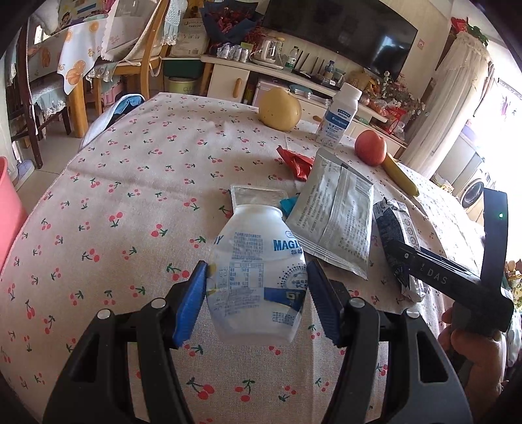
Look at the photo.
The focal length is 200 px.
Query: Can the hand, opened 120 millimeters, get around the small white drink bottle?
Result: Yes.
Query: dist the small white drink bottle at pixel (258, 277) to the carton at pixel (395, 235)? Reply in plain English.
Result: As the crow flies, the small white drink bottle to the carton is 195 millimeters.
Query: Please tell me the depth of the flat silver sachet as seen from the camera. Reply in plain English.
Result: The camera sees the flat silver sachet at a depth of 205 millimeters.
Query: Which lies at a shorter distance from the camera: the bench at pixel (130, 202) or the carton? Reply in plain English.
Result: Looking at the bench and the carton, what sits nearer the lens is the bench.
